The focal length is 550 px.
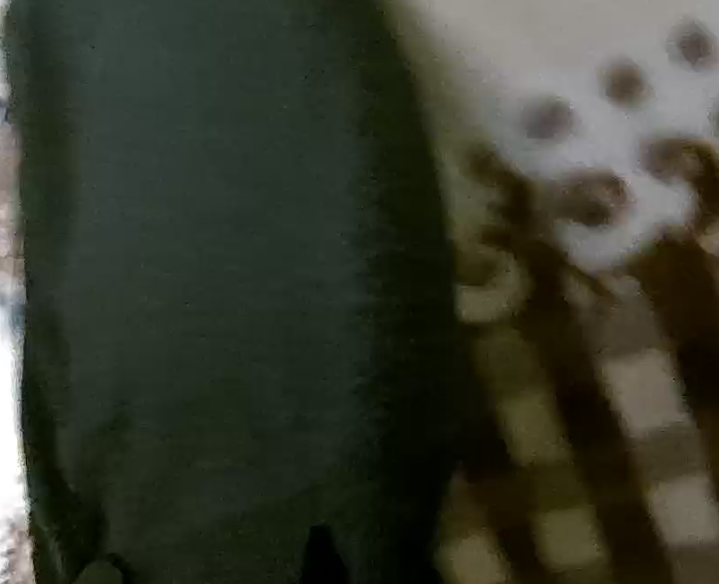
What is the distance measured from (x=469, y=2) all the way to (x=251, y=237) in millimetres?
91

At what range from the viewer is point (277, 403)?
0.492 ft

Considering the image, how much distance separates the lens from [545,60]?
0.12 m

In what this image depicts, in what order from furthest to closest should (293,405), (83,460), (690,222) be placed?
(83,460) > (293,405) > (690,222)

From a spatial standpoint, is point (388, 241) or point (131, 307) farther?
point (131, 307)

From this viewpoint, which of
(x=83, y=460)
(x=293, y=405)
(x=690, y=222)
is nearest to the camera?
(x=690, y=222)

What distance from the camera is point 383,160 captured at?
133 millimetres

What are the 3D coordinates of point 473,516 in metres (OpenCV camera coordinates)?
(0.033, 0.064, 0.145)

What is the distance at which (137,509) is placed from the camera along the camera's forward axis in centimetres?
18.9

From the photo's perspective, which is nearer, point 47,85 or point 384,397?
point 384,397

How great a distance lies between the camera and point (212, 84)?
17.0cm

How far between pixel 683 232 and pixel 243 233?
0.12 m

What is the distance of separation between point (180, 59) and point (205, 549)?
0.574 ft

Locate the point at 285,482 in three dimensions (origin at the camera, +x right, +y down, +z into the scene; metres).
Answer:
(-0.022, 0.054, 0.150)

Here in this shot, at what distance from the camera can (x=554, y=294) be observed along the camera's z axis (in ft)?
0.41

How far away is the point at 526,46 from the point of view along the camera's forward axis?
0.12 m

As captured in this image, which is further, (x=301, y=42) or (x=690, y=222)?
(x=301, y=42)

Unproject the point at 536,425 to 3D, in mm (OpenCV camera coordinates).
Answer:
(45, 33, 132)

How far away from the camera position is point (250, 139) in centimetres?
15.9

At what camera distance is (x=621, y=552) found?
0.387ft

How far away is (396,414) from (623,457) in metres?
0.06

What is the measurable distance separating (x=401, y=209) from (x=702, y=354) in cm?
7.7

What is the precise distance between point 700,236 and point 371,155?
0.08 metres
